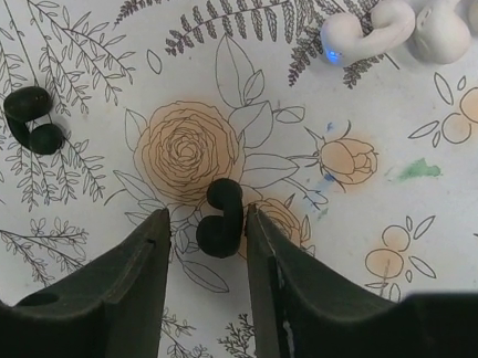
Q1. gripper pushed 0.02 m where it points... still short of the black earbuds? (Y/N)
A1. N

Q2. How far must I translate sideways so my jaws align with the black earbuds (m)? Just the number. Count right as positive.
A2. 0.005

